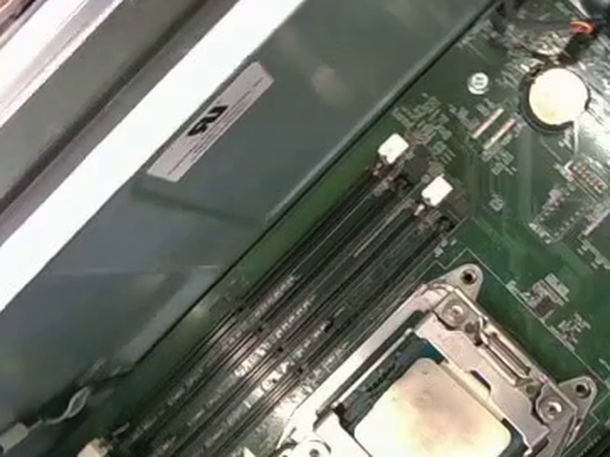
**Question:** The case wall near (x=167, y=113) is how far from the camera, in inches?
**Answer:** 3.8 inches.

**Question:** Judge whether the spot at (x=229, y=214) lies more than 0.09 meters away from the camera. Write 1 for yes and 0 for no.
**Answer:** 1

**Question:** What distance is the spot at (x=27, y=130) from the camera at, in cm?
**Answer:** 9.8 centimeters.

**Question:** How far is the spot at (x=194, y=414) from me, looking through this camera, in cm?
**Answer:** 24.5 centimeters.

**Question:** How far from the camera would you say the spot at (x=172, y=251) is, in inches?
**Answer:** 7.1 inches.

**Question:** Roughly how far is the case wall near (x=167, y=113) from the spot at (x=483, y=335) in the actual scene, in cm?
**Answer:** 16.1 centimeters.

